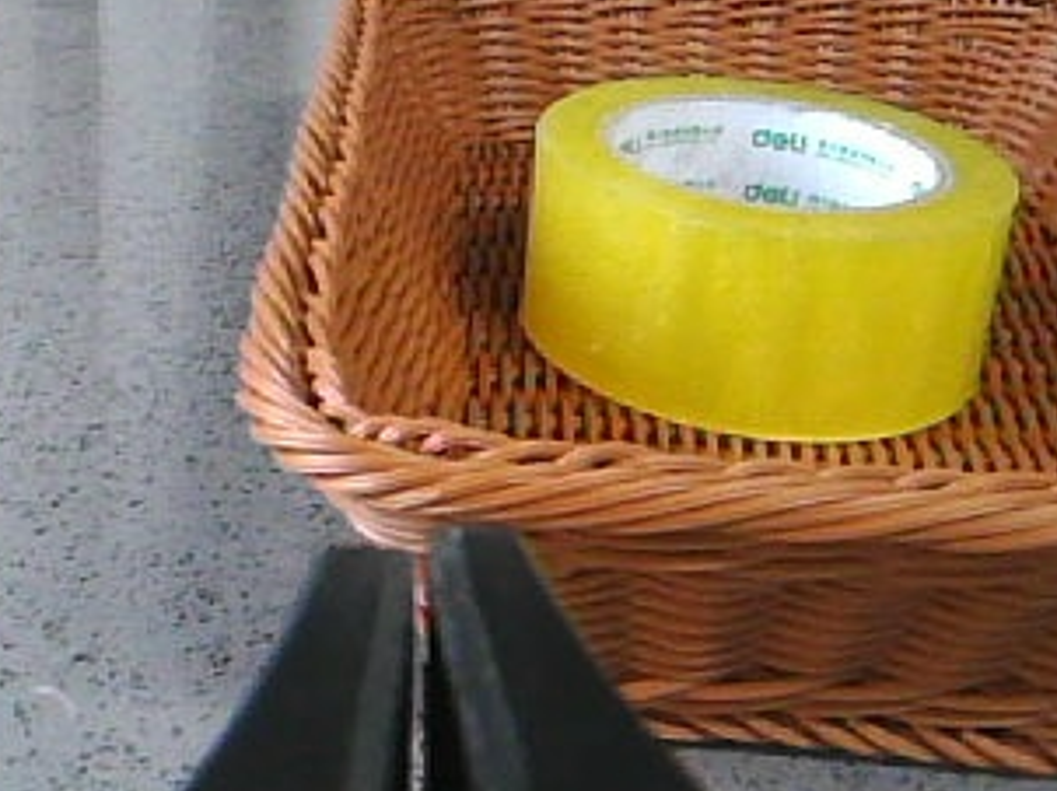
**Question:** Would taping a card over the right half of the image leave the tape mostly uncovered?
**Answer:** no

**Question:** Pushing it toward the image centre, which direction does the tape go: left or right?
**Answer:** left

